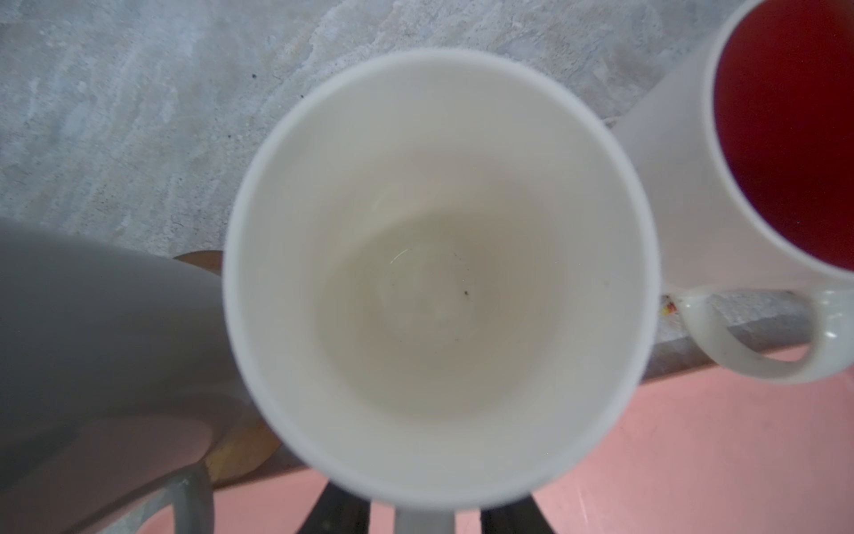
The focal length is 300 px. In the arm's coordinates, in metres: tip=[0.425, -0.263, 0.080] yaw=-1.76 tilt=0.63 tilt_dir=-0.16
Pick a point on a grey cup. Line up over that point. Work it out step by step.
Grey cup: pixel (92, 324)
Going straight down, the gripper lands at: (420, 400)
Offset right in the image ≈ -0.066 m
Offset up in the image ≈ 0.035 m
Image right, in the arm's axes = (cos(yaw), sin(yaw)) = (cos(-1.76), sin(-1.76)) = (-0.188, -0.982)
Image up, in the arm's axes = (-sin(yaw), cos(yaw)) = (0.982, -0.188)
Move = offset right × image right + offset up × image up = -0.066 × (-0.188, -0.982) + 0.035 × (0.982, -0.188) = (0.047, 0.058) m
New position = tip + move = (0.425, -0.263) + (0.047, 0.058) = (0.472, -0.205) m
Length of the move = √(0.047² + 0.058²) = 0.075 m
Lined up already (within 0.02 m)? 0.075 ≥ 0.02, so no
